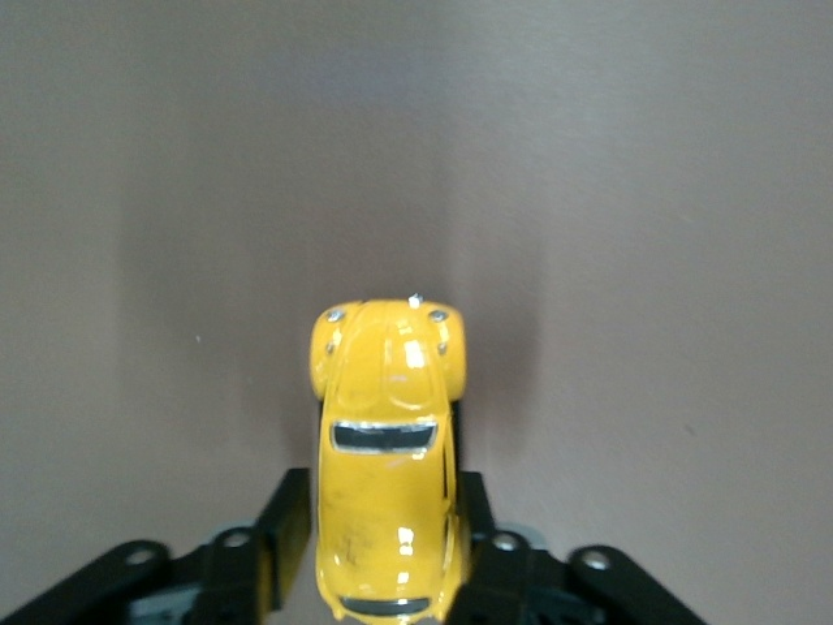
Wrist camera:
Give me the range from the camera to the yellow beetle car at pixel (385, 357). [cm]
Answer: 13.4
Up-down offset from the TCP line to the yellow beetle car at pixel (385, 357), per the wrist camera? [cm] Use signs: + is up.
Answer: 5.1
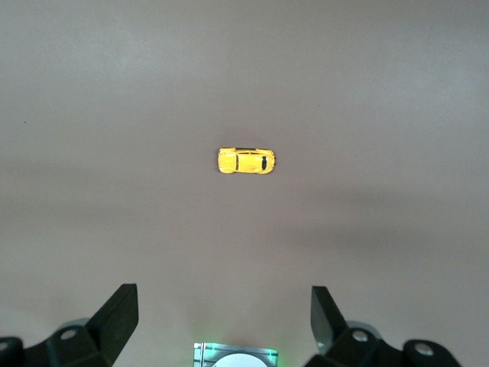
Give me the range from the camera to the yellow beetle car at pixel (233, 160). [cm]
Answer: 54.1
Up-down offset from the TCP line to the yellow beetle car at pixel (233, 160), per the wrist camera? [cm] Use signs: + is up.
Answer: 6.0
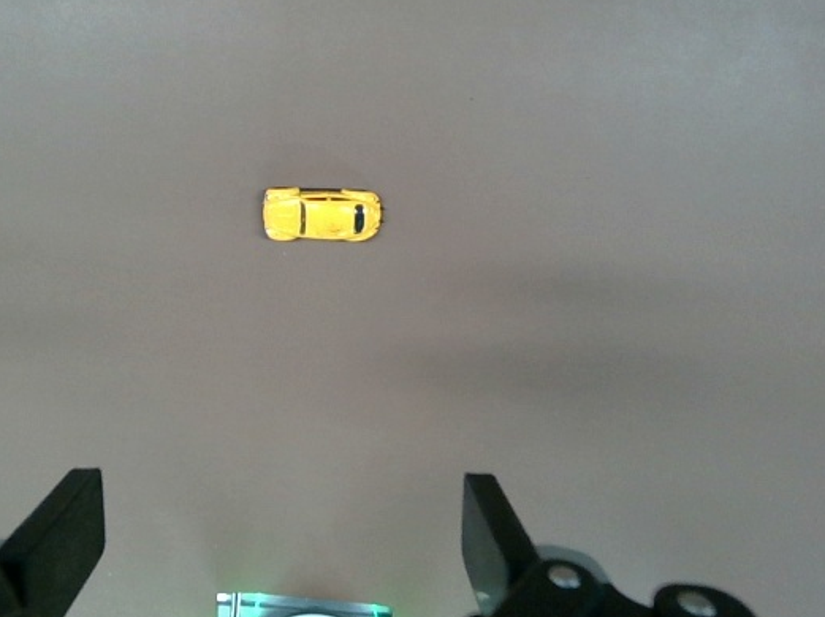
Give me the range from the camera to the yellow beetle car at pixel (312, 212). [cm]
Answer: 53.5
Up-down offset from the TCP line to the yellow beetle car at pixel (312, 212), per the wrist camera? [cm] Use signs: + is up.
Answer: 6.0
